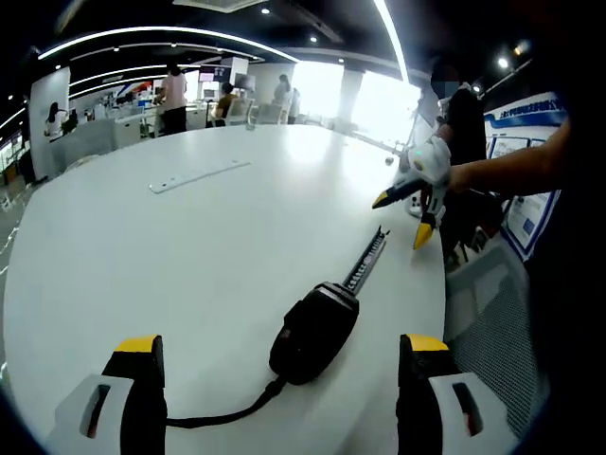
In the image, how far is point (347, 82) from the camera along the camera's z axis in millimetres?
3772

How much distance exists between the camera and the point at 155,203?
33.1 centimetres

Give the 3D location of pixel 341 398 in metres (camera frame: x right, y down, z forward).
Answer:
(0.050, 0.154, 0.148)

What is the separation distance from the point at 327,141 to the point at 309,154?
50.5 cm

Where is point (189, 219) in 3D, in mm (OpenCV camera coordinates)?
(-173, -37, 314)

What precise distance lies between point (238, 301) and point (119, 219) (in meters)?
0.29

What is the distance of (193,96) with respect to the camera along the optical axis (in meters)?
2.97

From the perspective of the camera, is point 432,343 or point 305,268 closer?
point 432,343

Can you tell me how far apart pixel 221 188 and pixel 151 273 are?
0.26m

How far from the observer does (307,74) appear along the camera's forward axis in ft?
13.57

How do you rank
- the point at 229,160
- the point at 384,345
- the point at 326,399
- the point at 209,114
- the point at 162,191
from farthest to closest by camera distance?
the point at 209,114 → the point at 229,160 → the point at 162,191 → the point at 384,345 → the point at 326,399

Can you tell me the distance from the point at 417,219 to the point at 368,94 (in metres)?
4.97

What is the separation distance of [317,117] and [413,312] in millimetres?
5579

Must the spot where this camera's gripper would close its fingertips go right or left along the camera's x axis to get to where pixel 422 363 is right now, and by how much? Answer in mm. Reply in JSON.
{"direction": "right", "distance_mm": 57}

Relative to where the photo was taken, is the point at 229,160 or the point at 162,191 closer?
the point at 162,191

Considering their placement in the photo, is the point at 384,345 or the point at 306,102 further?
the point at 306,102

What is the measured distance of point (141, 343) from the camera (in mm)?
72

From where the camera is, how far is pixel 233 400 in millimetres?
132

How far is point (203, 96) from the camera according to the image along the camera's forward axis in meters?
2.84

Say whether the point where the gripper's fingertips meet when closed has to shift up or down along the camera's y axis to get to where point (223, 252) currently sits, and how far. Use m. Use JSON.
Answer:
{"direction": "up", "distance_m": 0.042}

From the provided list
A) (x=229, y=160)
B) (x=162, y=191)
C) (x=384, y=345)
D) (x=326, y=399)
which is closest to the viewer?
(x=326, y=399)

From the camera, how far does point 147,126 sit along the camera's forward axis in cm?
205.3

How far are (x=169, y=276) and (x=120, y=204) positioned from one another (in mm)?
255

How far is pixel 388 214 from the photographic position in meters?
0.48

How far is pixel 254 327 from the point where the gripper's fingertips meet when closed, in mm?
97

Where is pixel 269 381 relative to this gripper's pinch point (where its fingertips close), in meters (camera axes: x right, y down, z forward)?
(-0.023, 0.073, 0.039)

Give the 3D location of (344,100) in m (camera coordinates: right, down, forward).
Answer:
(1.382, -3.627, 4.088)
